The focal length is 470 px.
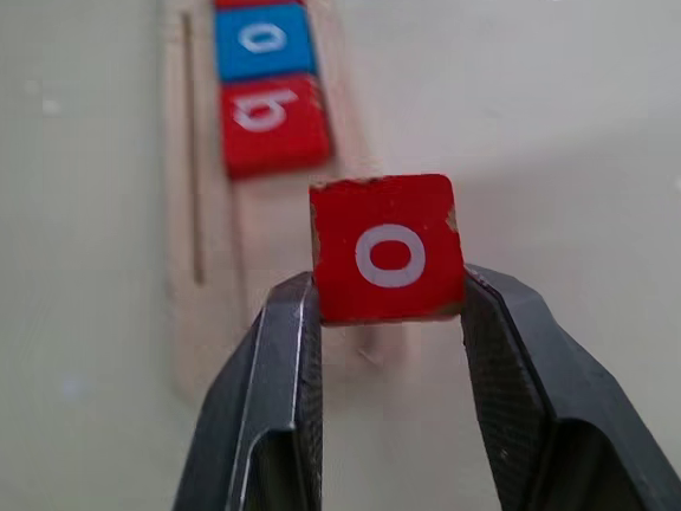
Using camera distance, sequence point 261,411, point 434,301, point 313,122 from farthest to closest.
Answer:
point 313,122, point 434,301, point 261,411

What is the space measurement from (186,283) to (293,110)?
61mm

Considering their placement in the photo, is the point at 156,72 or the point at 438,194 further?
the point at 156,72

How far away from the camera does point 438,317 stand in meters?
0.094

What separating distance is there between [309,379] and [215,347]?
2.13 inches

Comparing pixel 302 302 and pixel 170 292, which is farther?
pixel 170 292

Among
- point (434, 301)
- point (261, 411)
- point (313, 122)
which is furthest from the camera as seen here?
point (313, 122)

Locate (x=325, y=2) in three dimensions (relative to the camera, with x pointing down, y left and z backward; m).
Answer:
(-0.092, 0.005, -0.168)

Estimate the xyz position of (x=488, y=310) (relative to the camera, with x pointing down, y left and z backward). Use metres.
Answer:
(0.009, -0.025, -0.078)

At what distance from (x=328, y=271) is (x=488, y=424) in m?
0.042

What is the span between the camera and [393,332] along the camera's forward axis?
0.118 meters

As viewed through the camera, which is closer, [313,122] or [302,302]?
[302,302]

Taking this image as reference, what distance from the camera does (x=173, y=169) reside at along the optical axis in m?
0.140

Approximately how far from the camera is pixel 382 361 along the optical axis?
114 millimetres

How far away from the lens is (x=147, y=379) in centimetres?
11.4

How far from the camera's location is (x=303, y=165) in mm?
140

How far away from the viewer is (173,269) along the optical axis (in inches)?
5.00

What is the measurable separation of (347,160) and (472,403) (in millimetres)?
77

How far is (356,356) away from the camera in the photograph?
0.115 meters

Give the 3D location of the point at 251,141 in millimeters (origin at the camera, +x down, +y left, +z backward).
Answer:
(-34, 27, -138)

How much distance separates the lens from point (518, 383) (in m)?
0.065

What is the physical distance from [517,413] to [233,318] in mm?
76
